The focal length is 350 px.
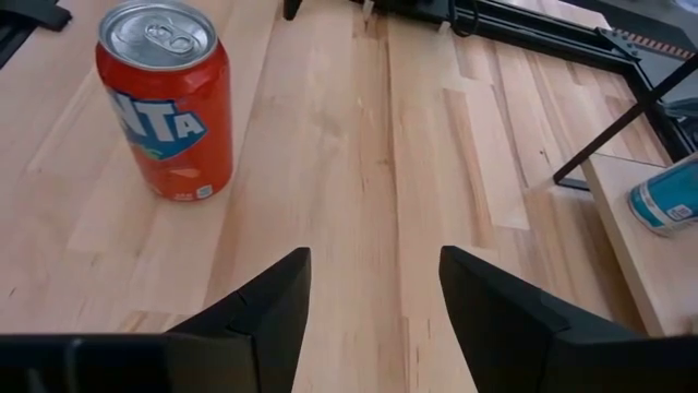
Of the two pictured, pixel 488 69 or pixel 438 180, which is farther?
pixel 488 69

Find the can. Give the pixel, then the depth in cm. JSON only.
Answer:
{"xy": [167, 100], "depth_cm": 17.7}

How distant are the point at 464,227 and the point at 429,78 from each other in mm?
197

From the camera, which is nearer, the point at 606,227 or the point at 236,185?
the point at 236,185

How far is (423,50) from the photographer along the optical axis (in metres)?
0.445

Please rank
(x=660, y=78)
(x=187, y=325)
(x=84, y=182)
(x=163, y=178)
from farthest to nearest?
(x=660, y=78) > (x=84, y=182) > (x=163, y=178) > (x=187, y=325)

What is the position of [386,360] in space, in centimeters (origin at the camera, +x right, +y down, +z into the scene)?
(2.8, 11.1, 24.2)

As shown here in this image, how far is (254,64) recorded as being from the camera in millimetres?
357

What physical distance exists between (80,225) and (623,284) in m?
0.456

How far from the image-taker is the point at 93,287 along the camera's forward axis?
0.221 meters

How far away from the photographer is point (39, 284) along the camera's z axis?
215 mm

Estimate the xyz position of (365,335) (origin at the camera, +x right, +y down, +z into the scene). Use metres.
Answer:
(0.014, 0.096, 0.247)

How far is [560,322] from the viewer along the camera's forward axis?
60 millimetres

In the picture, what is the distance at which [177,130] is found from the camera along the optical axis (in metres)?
0.195

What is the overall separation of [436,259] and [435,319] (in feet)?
0.163

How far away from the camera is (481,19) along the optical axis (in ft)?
1.610

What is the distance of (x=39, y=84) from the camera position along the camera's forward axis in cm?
28.7

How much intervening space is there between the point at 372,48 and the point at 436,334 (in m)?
0.324
